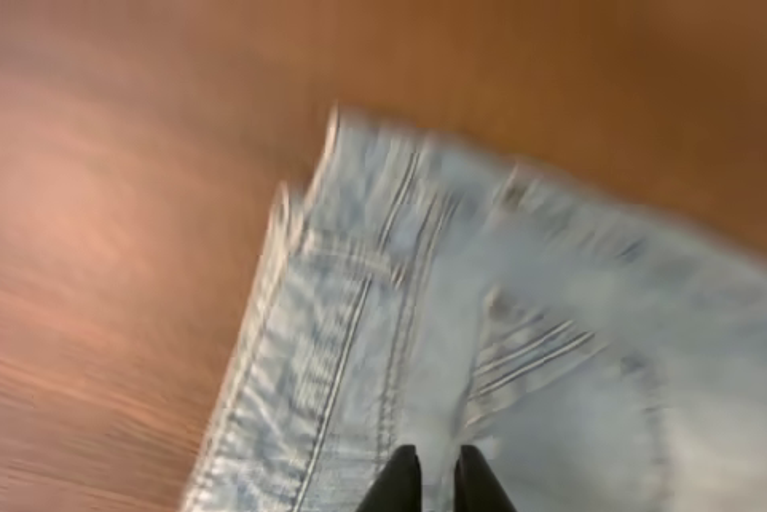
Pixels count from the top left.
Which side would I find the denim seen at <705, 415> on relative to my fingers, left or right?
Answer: right
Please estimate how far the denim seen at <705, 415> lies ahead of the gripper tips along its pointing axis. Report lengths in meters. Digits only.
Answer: 0.168
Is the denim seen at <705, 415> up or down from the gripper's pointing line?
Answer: down
